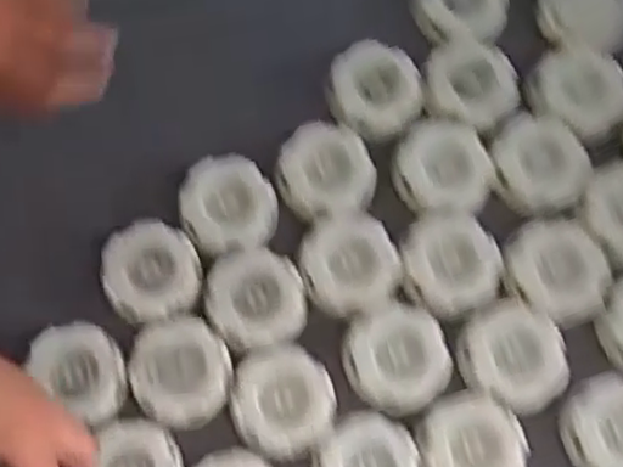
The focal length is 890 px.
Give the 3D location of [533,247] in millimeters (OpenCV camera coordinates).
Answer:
(154, 9, 640)

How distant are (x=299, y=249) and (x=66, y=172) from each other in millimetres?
191

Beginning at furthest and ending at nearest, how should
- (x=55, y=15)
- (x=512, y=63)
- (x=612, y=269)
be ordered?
(x=512, y=63) → (x=612, y=269) → (x=55, y=15)

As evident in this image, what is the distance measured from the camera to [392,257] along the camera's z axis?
0.639 metres

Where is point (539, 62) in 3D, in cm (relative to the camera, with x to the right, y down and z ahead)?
(18.5, -14.0, 74.3)

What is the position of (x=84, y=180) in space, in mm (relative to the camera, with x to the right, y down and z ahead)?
(-180, -42, 693)

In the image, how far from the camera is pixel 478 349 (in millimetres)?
612

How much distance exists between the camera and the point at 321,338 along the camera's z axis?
0.624 m

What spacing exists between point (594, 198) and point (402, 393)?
205mm

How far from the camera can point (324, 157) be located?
0.675 m

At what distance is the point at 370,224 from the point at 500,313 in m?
0.109

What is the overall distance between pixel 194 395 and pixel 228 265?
9.6cm

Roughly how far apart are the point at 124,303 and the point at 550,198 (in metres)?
0.331

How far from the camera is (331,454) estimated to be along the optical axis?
1.866ft

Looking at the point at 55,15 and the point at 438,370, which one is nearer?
the point at 55,15

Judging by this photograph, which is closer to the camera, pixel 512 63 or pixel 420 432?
pixel 420 432

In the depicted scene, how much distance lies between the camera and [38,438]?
16.26 inches

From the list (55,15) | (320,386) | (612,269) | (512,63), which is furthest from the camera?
(512,63)

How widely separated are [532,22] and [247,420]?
0.419 meters

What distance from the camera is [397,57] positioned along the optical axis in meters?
0.707

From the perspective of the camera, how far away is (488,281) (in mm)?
642

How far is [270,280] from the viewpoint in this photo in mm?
605

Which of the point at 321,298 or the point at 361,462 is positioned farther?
the point at 321,298
